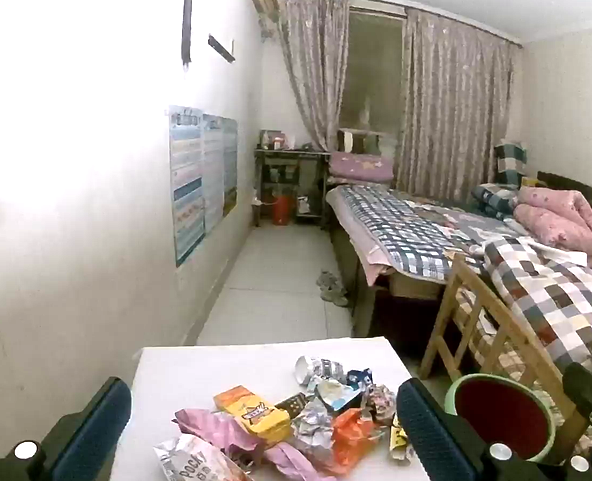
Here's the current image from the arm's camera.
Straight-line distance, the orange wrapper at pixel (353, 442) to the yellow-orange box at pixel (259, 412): 0.14 m.
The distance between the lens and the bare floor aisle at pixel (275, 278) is 2.06 m.
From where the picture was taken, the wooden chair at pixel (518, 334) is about 0.66 m away.
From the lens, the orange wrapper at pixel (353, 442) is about 0.40 m away.
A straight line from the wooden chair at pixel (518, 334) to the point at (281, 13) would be 3.42 m long.
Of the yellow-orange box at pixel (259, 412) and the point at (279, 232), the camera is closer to the yellow-orange box at pixel (259, 412).
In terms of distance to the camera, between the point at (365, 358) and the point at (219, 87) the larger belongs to the point at (219, 87).
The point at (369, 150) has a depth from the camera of 3.34 m.
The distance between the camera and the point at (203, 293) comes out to 1.50 m.
